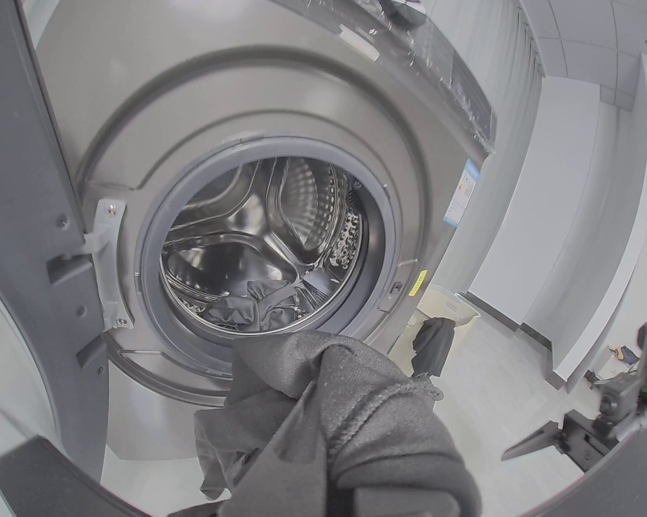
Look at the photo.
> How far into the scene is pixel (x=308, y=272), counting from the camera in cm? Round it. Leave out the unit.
61
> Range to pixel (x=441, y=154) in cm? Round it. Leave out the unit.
26
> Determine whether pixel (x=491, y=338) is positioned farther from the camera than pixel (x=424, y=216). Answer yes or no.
yes
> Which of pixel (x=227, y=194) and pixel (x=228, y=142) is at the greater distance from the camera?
pixel (x=227, y=194)
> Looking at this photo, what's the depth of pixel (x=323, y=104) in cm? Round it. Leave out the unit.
18
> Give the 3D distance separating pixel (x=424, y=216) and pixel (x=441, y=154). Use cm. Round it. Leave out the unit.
10
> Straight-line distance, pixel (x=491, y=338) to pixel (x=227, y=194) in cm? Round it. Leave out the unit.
199
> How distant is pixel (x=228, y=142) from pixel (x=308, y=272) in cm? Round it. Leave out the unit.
47
